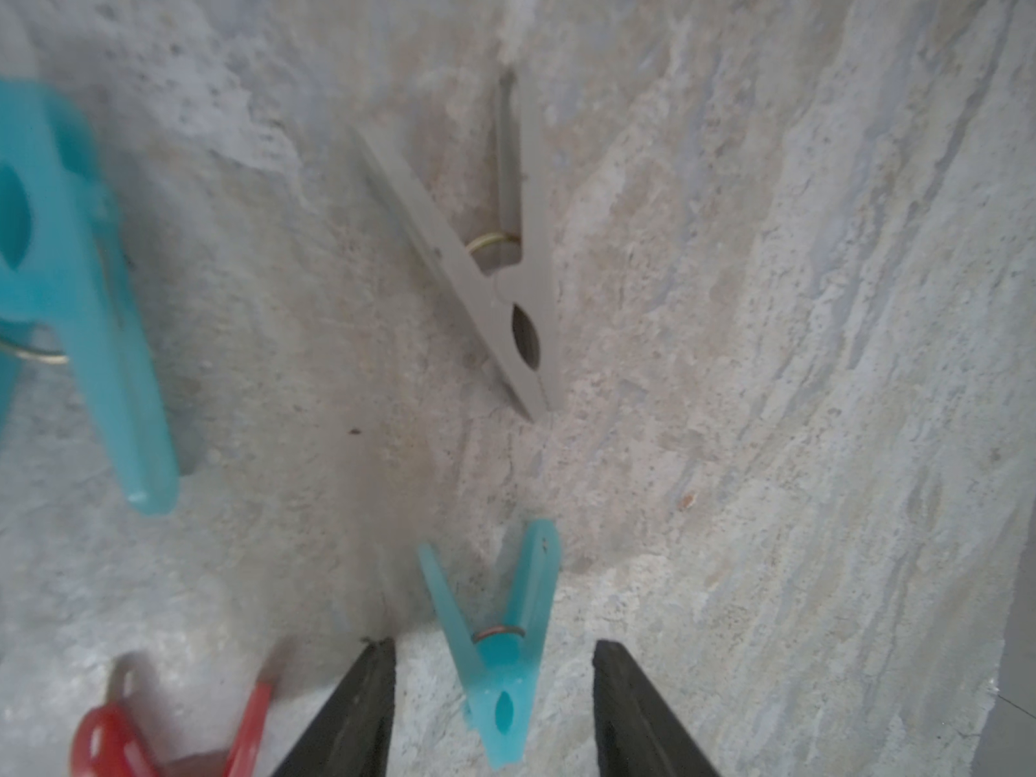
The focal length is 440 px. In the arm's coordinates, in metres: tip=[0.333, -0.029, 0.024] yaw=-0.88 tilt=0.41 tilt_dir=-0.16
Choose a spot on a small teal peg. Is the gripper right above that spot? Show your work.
Small teal peg: at (499, 699)
Where the gripper would land: (494, 657)
Gap right in the image ≈ 0.001 m
Gap up in the image ≈ -0.010 m
Image right, in the arm's axes = (cos(yaw), sin(yaw)) = (cos(-0.88), sin(-0.88)) = (0.637, -0.771)
Image up, in the arm's axes = (-sin(yaw), cos(yaw)) = (0.771, 0.637)
Move = gap right × image right + gap up × image up = 0.001 × (0.637, -0.771) + (-0.010) × (0.771, 0.637) = (-0.007, -0.007) m
Target = tip + move = (0.333, -0.029) + (-0.007, -0.007) = (0.326, -0.036) m
Distance to move = √((-0.007)² + (-0.007)²) = 0.010 m
Lined up (within 0.02 m)? 0.010 < 0.02, so yes
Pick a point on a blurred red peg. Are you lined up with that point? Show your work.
Blurred red peg: at (112, 741)
Where the gripper would land: (494, 657)
Gap right in the image ≈ -0.073 m
Gap up in the image ≈ -0.004 m
Image right, in the arm's axes = (cos(yaw), sin(yaw)) = (cos(-0.88), sin(-0.88)) = (0.637, -0.771)
Image up, in the arm's axes = (-sin(yaw), cos(yaw)) = (0.771, 0.637)
Move = gap right × image right + gap up × image up = -0.073 × (0.637, -0.771) + (-0.004) × (0.771, 0.637) = (-0.050, 0.054) m
Target = tip + move = (0.333, -0.029) + (-0.050, 0.054) = (0.283, 0.025) m
Distance to move = √((-0.050)² + 0.054²) = 0.074 m
Lined up (within 0.02 m)? 0.074 ≥ 0.02, so no
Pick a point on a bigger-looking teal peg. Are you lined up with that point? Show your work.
Bigger-looking teal peg: at (36, 291)
Where the gripper would land: (494, 657)
Gap right in the image ≈ -0.066 m
Gap up in the image ≈ 0.071 m
Image right, in the arm's axes = (cos(yaw), sin(yaw)) = (cos(-0.88), sin(-0.88)) = (0.637, -0.771)
Image up, in the arm's axes = (-sin(yaw), cos(yaw)) = (0.771, 0.637)
Move = gap right × image right + gap up × image up = -0.066 × (0.637, -0.771) + 0.071 × (0.771, 0.637) = (0.013, 0.096) m
Target = tip + move = (0.333, -0.029) + (0.013, 0.096) = (0.346, 0.067) m
Distance to move = √(0.013² + 0.096²) = 0.097 m
Lined up (within 0.02 m)? 0.097 ≥ 0.02, so no
